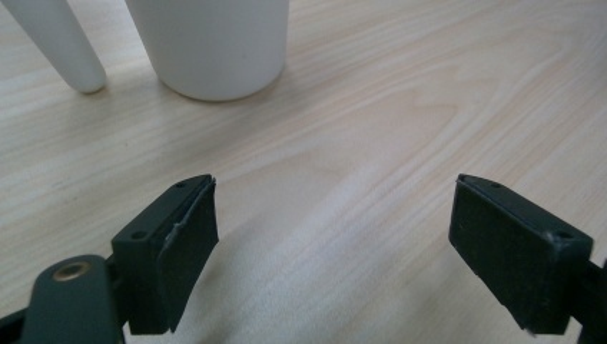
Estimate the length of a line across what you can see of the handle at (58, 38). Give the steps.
Physical size ≈ 2.0 cm
Edges: (41, 52), (78, 22)
Apparent size = sqrt((78 - 41)^2 + (52 - 22)^2) = 48 px
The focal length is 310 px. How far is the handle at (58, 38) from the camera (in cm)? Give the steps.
Distance from the camera = focal length * physical size / apparent size = 310 * 2.0 / 48 = 12.9 cm
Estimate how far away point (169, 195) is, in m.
0.080
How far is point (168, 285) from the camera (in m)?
0.066
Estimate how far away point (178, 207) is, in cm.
7.4
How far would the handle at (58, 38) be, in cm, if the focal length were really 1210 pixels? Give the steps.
Distance from the camera = focal length * physical size / apparent size = 1210 * 2.0 / 48 = 50.4 cm
